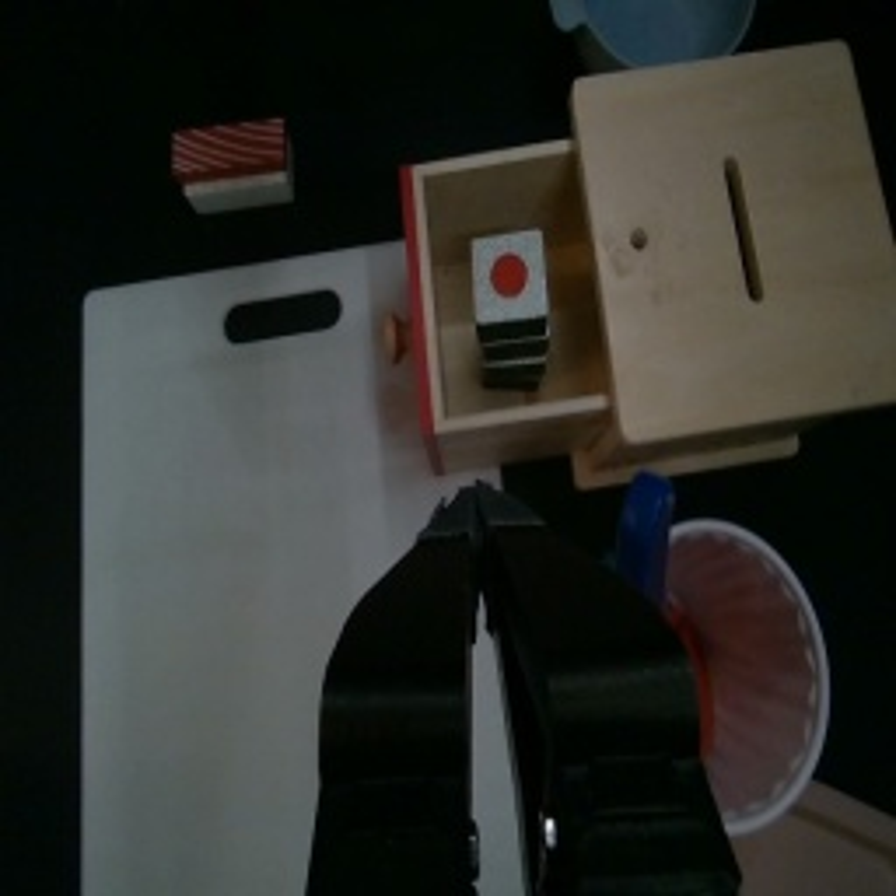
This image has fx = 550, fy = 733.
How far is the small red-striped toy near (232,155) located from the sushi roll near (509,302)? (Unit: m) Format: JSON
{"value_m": 0.202}

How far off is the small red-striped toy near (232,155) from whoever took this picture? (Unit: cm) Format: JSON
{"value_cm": 34.5}

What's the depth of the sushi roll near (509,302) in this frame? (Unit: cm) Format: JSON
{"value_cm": 27.0}

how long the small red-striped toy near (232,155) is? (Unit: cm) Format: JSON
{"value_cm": 7.2}

